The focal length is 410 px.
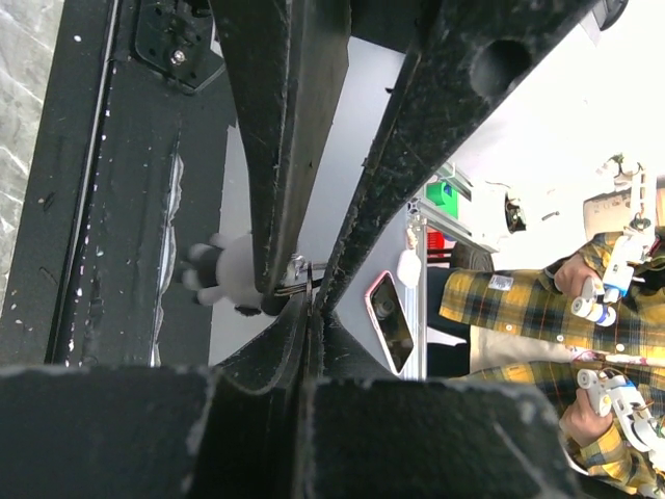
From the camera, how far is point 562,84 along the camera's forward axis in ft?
3.811

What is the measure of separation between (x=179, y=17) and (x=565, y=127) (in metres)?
1.376

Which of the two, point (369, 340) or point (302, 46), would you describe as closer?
point (302, 46)

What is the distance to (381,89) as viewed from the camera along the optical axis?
26.93 inches

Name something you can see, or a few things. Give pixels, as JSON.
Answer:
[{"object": "ring", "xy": [295, 283]}]

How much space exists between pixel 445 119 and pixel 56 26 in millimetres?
353

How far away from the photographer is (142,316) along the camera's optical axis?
0.330 m

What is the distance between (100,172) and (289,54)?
0.995ft

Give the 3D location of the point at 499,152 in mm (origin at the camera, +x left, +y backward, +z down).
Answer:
(-637, -1534, -378)

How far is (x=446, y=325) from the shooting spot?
1.041 meters

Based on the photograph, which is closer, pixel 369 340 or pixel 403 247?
pixel 369 340

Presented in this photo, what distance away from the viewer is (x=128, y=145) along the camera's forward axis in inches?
13.10

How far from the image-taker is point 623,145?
1441mm

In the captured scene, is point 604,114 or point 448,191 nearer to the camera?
point 448,191

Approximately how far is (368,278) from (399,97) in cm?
53.3

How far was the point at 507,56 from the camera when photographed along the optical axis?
5.8 cm

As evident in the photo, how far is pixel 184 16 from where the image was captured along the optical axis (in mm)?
374

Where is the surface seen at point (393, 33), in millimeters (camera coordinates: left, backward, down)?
(-16, -106, -57)
